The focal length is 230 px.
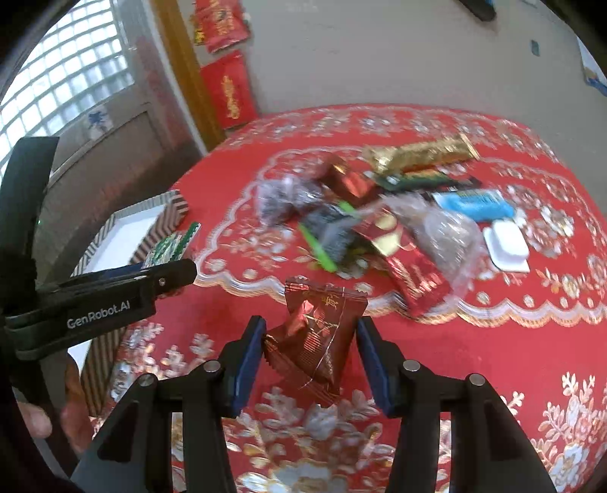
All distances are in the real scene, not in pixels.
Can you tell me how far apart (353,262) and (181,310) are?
16.7 cm

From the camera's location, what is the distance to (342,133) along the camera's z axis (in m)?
0.38

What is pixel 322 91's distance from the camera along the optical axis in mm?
529

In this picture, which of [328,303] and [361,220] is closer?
[328,303]

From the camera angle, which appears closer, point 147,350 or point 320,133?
point 147,350

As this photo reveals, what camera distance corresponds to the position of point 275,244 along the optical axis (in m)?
0.23

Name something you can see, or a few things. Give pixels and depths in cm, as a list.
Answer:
- white tub [506,243]: 14.9 cm
- blue packet [475,204]: 17.9 cm
- dark red foil snack packet [319,333]: 10.3 cm
- gold bar [421,152]: 25.0 cm

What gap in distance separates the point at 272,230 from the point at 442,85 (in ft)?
1.94

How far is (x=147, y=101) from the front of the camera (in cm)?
44.0

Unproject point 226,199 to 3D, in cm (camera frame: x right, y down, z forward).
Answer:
(-11.8, -8.7, 31.0)

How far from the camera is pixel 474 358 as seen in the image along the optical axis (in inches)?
4.67

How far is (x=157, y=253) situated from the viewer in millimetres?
154

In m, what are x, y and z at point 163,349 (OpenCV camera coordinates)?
(-0.135, 0.082, 0.174)

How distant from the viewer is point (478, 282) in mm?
152

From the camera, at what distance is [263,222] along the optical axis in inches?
9.52

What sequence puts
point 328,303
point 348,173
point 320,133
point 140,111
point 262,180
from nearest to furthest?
1. point 328,303
2. point 348,173
3. point 262,180
4. point 320,133
5. point 140,111

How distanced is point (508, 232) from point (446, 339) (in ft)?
0.40

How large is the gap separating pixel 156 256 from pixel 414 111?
0.58 meters
